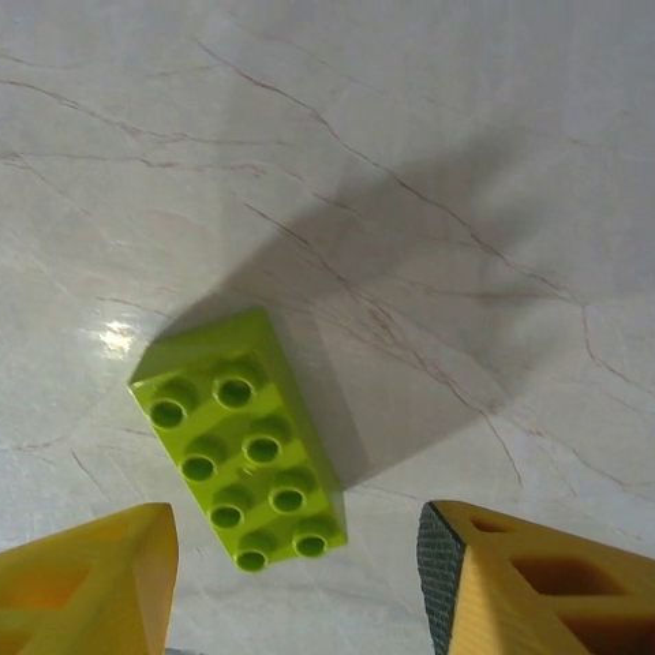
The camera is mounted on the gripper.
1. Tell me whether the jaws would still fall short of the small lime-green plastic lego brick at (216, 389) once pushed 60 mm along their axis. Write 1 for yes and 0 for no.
0
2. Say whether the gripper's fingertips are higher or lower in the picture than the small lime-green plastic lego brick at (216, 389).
Lower
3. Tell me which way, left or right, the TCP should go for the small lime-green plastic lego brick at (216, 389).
Left
